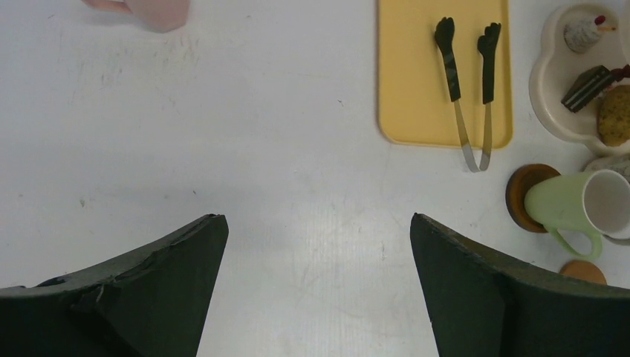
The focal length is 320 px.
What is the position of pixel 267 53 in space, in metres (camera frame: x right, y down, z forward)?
(-0.075, -0.184, 0.460)

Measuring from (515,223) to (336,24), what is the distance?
41.2 centimetres

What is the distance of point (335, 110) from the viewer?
469 mm

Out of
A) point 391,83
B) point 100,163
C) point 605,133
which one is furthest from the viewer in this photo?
point 605,133

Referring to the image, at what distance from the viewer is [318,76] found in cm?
46.9

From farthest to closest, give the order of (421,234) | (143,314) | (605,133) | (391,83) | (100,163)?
1. (605,133)
2. (391,83)
3. (100,163)
4. (421,234)
5. (143,314)

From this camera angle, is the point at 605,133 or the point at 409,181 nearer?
the point at 409,181

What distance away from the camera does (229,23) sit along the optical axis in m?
0.455

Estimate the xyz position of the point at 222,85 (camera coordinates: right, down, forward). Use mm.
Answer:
(-134, -133, 445)

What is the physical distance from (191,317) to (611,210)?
1.745 ft

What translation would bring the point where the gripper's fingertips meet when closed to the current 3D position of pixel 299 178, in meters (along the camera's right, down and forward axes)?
(-0.027, -0.024, 0.301)

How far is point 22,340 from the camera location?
5.3cm

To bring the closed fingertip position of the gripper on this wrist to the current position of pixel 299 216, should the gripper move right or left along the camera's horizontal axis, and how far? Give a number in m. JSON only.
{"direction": "left", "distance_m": 0.027}

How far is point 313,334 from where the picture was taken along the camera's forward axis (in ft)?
1.418

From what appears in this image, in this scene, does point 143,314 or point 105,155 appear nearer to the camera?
point 143,314

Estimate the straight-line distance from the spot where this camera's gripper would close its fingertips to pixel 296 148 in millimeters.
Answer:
313

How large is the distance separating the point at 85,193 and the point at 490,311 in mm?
469

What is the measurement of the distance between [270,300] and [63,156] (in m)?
0.321

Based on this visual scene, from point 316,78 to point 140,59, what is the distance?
0.240 m

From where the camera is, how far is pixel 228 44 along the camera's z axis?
452mm

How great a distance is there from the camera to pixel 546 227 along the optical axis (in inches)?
18.86

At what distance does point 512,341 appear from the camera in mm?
70

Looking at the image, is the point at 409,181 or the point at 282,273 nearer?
the point at 282,273

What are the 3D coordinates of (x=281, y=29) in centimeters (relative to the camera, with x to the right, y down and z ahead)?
(-5.5, -22.2, 46.7)

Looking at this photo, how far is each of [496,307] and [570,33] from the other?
66.0cm

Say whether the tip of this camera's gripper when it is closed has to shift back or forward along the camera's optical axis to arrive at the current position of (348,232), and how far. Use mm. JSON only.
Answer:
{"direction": "forward", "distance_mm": 305}

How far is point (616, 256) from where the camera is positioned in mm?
525
